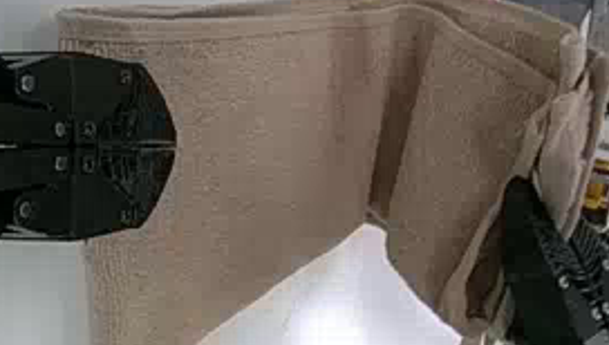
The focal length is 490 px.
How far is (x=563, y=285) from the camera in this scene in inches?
8.54

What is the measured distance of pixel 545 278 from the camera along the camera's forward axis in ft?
0.721

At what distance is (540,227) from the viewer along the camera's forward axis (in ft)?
0.757

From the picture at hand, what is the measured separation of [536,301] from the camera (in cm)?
22.6

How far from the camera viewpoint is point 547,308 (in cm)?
22.2

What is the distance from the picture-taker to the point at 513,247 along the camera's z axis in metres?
0.239

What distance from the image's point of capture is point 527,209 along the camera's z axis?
234mm
